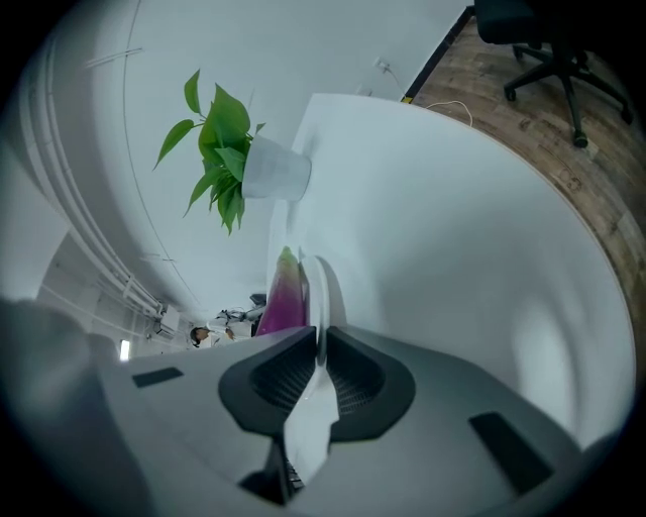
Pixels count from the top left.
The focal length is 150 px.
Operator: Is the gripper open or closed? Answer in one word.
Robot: Closed
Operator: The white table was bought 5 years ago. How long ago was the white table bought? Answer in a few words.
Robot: 5 years ago
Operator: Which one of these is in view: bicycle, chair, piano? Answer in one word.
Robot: Chair
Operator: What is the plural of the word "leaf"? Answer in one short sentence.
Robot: The plural of "leaf" is "leaves".
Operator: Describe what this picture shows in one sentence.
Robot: A gripper's black fingers are at a white table that has a leafy green plant in a white pot and a purple eggplant-like object on it.
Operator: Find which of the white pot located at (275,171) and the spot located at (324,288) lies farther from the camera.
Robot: white pot
